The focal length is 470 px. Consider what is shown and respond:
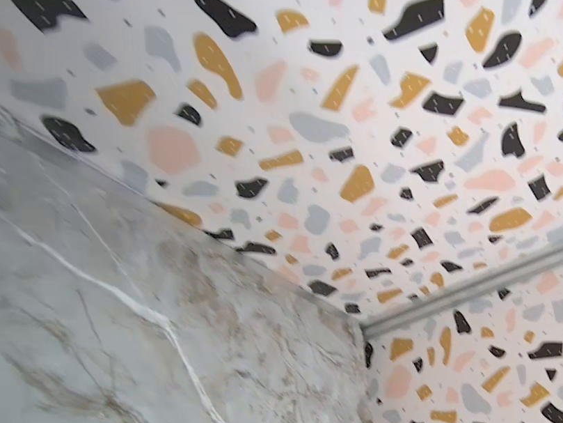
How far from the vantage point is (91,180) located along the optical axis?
0.549 metres

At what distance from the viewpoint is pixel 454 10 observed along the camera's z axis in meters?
0.436

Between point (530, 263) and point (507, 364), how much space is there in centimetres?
17.2

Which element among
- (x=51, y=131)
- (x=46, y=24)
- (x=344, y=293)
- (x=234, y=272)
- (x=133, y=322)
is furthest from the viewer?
(x=344, y=293)

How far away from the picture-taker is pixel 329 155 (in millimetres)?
573

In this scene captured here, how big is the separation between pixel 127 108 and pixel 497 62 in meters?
0.363

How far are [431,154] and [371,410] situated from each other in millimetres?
493

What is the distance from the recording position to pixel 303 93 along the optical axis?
51.0cm

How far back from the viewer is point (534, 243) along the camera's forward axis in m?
0.720

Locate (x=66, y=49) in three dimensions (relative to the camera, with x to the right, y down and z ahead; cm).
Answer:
(-16.4, -11.6, 48.1)

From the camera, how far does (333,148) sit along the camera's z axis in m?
0.562

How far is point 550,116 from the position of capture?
20.50 inches

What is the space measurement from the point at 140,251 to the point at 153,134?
0.112 meters

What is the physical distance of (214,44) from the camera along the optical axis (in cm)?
47.4

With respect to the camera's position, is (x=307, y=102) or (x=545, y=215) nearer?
(x=307, y=102)

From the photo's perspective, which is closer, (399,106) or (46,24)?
(46,24)

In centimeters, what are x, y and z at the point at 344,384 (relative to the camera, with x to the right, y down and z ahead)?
(9.6, 25.9, 73.1)

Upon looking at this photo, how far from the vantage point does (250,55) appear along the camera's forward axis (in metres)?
0.480

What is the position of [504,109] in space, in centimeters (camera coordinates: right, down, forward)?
(25.1, -11.0, 51.6)

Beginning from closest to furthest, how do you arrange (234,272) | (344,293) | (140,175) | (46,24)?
(46,24) → (140,175) → (234,272) → (344,293)

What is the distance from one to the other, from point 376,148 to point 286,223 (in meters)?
0.167

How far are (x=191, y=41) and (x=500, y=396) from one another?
0.635 meters

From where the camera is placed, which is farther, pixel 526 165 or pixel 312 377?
pixel 312 377
